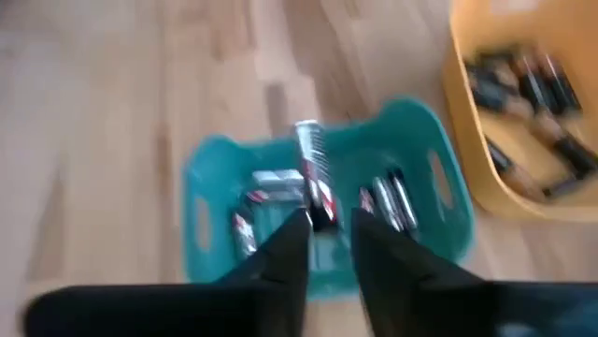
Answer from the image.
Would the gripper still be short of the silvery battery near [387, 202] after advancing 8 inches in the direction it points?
no

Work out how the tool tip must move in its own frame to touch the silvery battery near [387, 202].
1.8 inches to the right, 1.5 inches down, 3.6 inches forward

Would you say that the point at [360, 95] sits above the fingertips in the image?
yes

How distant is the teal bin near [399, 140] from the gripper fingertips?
about 4.6 inches

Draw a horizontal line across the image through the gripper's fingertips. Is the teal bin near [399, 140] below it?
no

